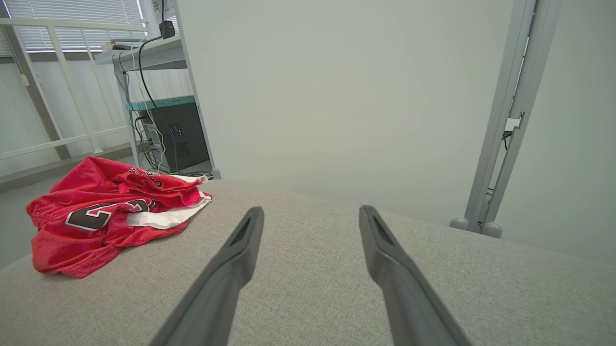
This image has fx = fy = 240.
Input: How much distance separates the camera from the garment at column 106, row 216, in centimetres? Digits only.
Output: 32.4
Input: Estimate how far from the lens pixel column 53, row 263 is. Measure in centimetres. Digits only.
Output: 29.1
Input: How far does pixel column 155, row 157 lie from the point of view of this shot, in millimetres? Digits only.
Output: 1776
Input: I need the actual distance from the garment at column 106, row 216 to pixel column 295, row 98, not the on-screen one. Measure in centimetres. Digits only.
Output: 56.9
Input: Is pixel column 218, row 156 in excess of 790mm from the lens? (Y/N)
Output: Y
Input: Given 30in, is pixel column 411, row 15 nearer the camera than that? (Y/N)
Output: Y
